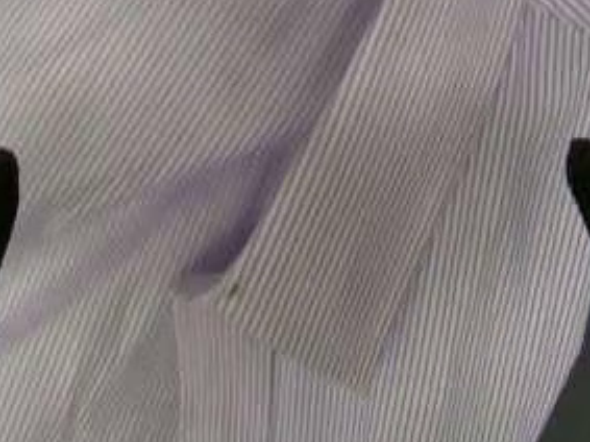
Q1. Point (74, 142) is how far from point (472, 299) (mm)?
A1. roughly 124 mm

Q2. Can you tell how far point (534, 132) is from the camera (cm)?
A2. roughly 21.0 cm

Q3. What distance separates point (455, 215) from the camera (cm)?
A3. roughly 21.1 cm

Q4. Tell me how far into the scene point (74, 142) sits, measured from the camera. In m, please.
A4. roughly 0.192 m

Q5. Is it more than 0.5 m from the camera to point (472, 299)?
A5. nope

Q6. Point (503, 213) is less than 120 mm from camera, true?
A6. nope

